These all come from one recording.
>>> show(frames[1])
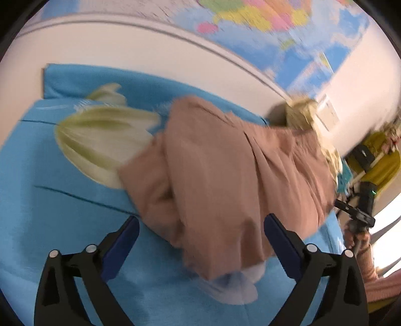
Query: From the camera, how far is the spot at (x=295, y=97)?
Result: 36.9 centimeters
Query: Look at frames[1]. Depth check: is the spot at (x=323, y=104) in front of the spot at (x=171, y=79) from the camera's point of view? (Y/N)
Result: N
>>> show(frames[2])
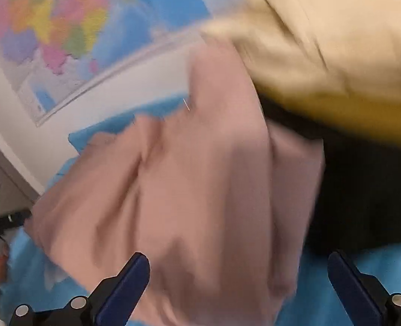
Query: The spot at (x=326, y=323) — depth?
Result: 11.4 centimeters
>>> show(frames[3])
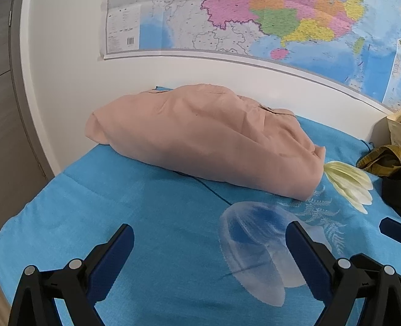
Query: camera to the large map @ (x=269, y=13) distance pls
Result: 27.6 centimeters
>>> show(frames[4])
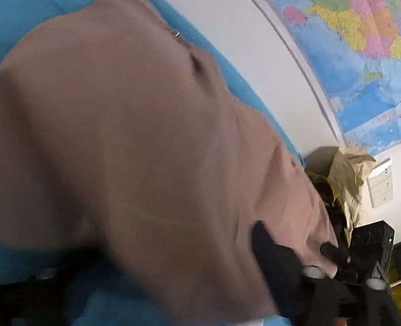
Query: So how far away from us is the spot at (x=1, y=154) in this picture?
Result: 6.5 centimeters
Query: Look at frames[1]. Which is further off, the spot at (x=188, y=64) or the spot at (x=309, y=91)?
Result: The spot at (x=309, y=91)
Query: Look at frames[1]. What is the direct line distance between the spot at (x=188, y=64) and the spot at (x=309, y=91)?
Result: 37.6 centimeters
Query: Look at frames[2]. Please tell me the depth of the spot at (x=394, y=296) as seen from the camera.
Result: 4.9 centimeters
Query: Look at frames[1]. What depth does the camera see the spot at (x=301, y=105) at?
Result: 37.1 centimeters
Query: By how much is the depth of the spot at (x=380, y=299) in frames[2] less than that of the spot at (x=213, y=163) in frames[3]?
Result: 19.2 centimeters
